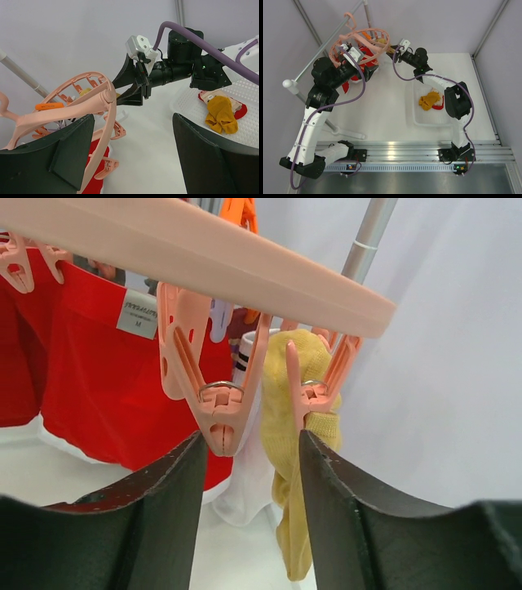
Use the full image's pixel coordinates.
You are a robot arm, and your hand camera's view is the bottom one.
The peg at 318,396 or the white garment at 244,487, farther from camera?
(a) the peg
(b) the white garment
b
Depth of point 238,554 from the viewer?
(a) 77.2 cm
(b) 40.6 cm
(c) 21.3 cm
b
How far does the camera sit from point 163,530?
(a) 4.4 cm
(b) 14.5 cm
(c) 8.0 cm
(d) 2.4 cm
c
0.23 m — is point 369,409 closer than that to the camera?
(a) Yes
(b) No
b
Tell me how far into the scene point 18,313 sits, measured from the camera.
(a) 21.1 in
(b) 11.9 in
b
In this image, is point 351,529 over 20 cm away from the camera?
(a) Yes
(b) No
b
